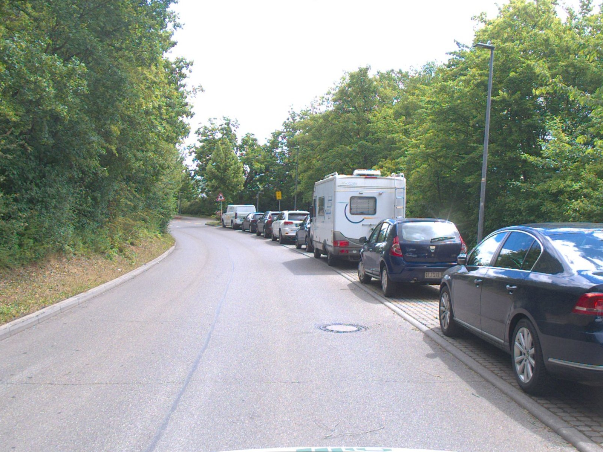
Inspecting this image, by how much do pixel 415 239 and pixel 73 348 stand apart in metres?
6.69

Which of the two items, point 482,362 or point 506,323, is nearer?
point 506,323

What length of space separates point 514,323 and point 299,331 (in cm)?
342

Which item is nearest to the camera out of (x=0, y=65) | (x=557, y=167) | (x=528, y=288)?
(x=528, y=288)

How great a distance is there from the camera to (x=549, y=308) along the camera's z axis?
203 inches

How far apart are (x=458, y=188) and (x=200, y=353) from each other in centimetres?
1991

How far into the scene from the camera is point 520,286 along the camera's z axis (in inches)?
225

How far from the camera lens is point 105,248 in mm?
17970

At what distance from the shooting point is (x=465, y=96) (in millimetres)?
21231

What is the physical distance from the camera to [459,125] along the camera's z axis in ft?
81.1

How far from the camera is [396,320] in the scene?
9413 millimetres

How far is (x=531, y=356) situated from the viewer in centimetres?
540

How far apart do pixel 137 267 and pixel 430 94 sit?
13649 millimetres

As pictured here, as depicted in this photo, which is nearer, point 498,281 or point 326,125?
point 498,281

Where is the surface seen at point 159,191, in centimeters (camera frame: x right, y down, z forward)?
(-736, -172, 3177)

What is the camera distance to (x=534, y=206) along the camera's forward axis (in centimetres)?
1715

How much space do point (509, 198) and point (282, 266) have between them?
7.43m

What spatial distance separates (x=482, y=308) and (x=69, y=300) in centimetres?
725

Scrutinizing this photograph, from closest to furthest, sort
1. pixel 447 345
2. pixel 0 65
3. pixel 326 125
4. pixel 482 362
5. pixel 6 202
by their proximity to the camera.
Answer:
1. pixel 482 362
2. pixel 447 345
3. pixel 0 65
4. pixel 6 202
5. pixel 326 125

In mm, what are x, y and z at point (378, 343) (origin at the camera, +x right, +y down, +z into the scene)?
(986, 1430, 7771)

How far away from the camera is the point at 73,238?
16.2 meters

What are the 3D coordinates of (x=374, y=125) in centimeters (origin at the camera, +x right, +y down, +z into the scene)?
(496, -650, 4097)

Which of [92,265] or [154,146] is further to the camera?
[154,146]
